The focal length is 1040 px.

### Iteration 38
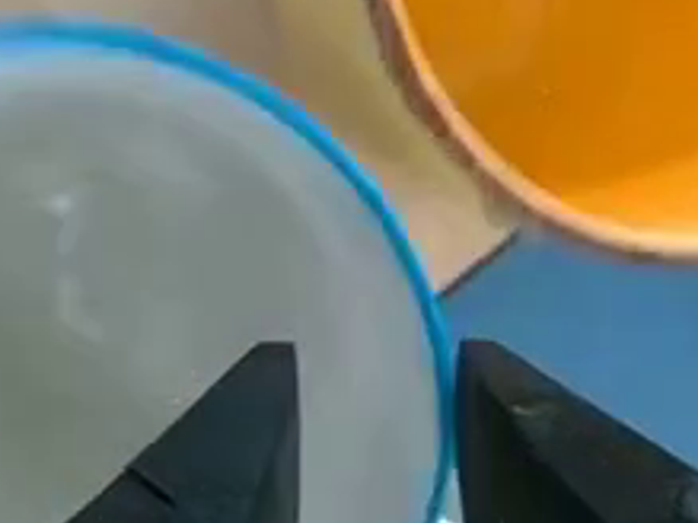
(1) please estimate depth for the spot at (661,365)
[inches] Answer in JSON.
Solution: {"value_in": 12.5}
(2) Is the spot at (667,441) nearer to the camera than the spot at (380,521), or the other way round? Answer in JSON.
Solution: {"value": "spot at (380,521)"}
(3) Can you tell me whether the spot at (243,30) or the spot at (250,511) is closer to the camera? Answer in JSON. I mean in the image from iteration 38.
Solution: {"value": "spot at (250,511)"}

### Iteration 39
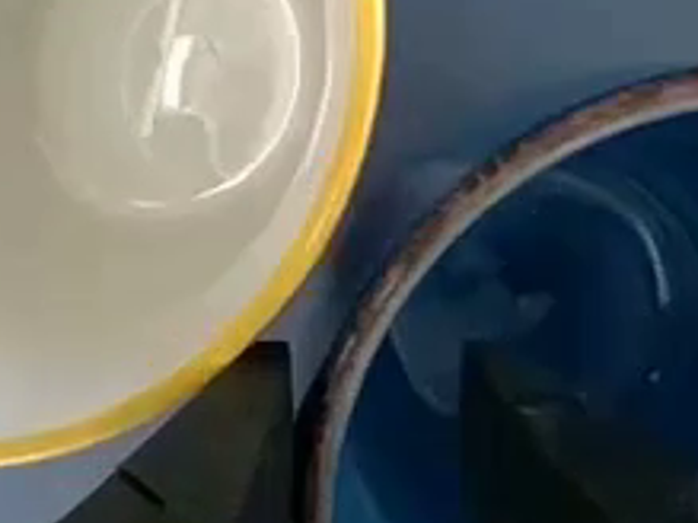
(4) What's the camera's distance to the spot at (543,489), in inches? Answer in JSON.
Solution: {"value_in": 3.2}
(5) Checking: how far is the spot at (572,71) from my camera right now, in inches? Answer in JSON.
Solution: {"value_in": 8.3}

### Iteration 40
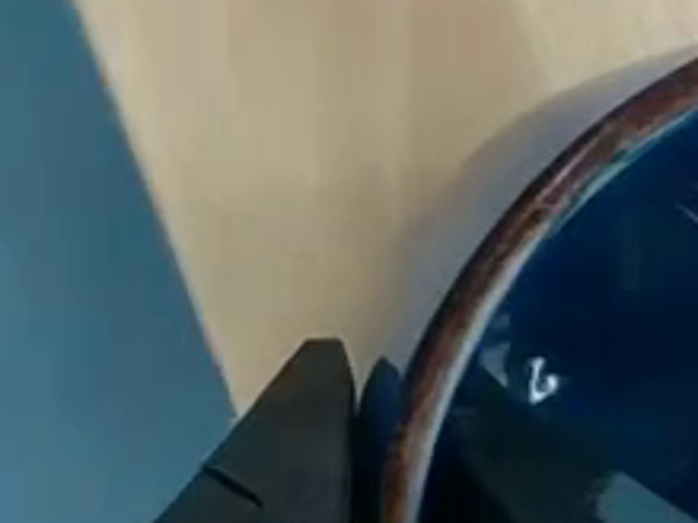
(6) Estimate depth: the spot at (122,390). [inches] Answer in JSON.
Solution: {"value_in": 9.7}
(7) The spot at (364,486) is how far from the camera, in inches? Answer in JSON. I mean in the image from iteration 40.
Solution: {"value_in": 3.3}

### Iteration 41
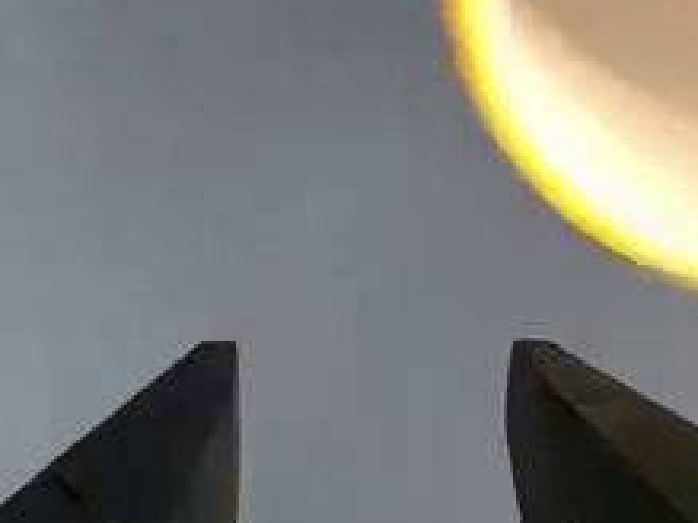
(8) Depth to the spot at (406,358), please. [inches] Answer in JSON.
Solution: {"value_in": 10.5}
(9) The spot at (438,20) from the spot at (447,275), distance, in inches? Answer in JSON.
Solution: {"value_in": 2.5}
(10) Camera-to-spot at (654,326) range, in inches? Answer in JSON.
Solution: {"value_in": 10.3}
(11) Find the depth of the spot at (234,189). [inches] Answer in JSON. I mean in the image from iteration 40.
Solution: {"value_in": 7.4}
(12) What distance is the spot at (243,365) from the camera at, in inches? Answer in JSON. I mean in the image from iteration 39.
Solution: {"value_in": 3.9}
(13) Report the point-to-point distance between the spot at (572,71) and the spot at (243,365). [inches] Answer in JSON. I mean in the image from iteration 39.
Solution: {"value_in": 5.3}
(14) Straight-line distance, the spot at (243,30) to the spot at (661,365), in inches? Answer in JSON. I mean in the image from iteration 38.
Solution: {"value_in": 6.8}
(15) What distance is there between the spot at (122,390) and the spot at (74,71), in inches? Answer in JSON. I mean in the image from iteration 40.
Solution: {"value_in": 3.0}
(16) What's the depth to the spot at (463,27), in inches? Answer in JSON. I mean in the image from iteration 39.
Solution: {"value_in": 8.3}
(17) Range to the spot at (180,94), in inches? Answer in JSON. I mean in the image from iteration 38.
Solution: {"value_in": 4.3}
